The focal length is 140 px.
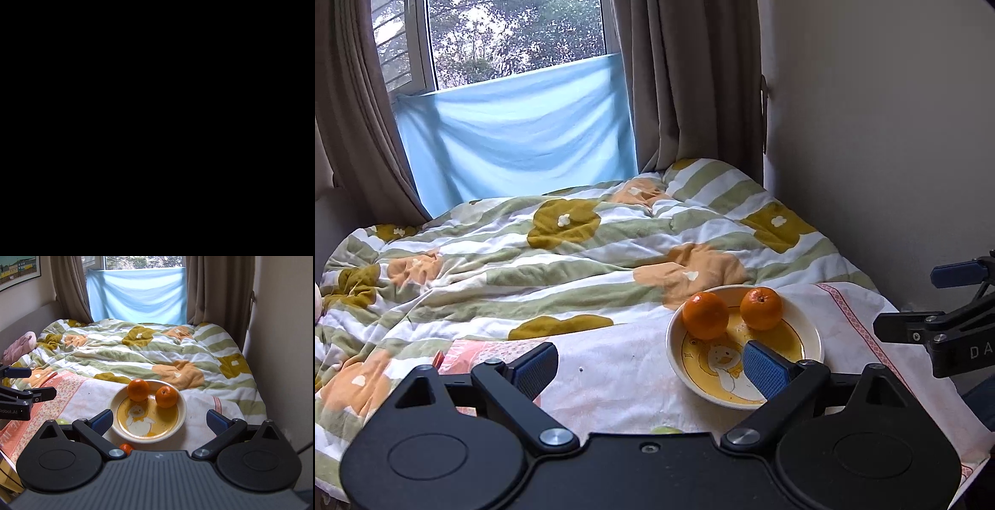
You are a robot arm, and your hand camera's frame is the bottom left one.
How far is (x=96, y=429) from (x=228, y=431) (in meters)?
0.090

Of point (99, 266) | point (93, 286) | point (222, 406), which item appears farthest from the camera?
point (93, 286)

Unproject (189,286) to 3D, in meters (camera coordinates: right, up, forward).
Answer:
(0.267, 0.770, 1.068)

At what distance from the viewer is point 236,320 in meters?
1.168

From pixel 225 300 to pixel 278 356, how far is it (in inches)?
25.60

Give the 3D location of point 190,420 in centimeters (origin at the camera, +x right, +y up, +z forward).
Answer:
(8.3, -11.6, 36.4)

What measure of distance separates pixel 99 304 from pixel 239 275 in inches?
60.90

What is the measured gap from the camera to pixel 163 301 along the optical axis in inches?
55.05

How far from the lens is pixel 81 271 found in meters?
1.134

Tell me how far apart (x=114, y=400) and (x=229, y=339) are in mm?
932

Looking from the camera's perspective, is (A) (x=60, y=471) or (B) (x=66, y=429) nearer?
(A) (x=60, y=471)

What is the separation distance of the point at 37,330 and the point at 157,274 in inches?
53.98

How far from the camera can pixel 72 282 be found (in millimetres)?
1168

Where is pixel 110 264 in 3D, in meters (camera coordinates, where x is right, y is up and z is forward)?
(-0.536, 1.246, 1.209)

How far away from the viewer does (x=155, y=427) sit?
345mm

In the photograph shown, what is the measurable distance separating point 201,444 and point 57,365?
106.9 centimetres

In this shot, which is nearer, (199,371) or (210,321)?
(199,371)

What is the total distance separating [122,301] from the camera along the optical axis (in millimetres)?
1457

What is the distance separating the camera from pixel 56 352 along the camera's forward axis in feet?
3.270

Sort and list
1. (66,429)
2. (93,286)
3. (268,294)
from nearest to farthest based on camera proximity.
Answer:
1. (66,429)
2. (268,294)
3. (93,286)

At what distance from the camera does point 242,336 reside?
3.986ft

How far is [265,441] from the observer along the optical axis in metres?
0.054

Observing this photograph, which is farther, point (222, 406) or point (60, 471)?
point (222, 406)
